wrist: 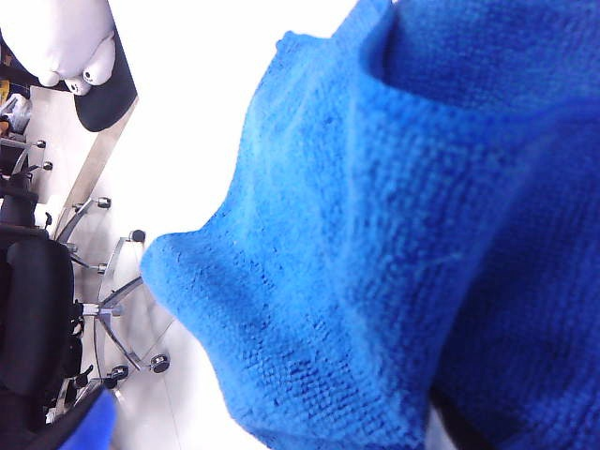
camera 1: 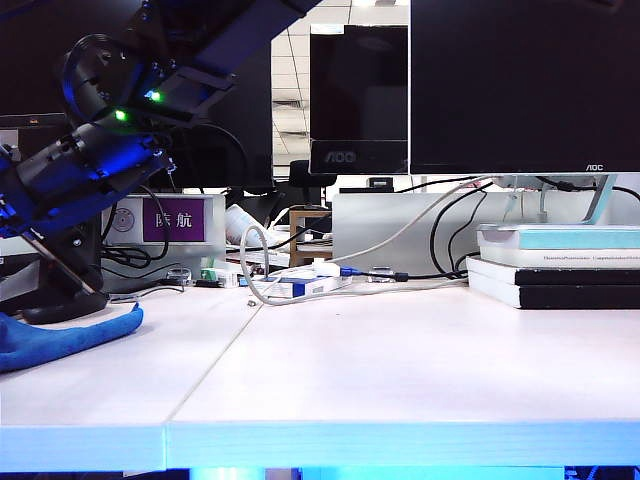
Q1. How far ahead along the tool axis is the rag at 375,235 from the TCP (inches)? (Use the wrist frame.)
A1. The rag at 375,235 is 0.8 inches ahead.

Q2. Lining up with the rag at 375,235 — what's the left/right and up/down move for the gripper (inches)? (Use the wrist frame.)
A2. Shift 1.0 inches to the right and 1.1 inches up.

